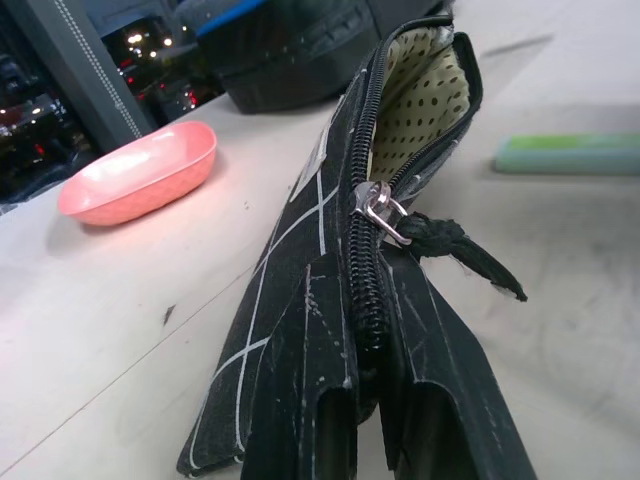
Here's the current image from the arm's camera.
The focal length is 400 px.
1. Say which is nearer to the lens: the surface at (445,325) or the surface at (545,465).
The surface at (445,325)
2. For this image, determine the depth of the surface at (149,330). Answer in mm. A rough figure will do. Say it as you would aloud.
Two hundred fifteen millimetres
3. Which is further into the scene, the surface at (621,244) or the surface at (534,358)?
The surface at (621,244)
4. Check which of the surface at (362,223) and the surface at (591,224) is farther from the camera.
The surface at (591,224)
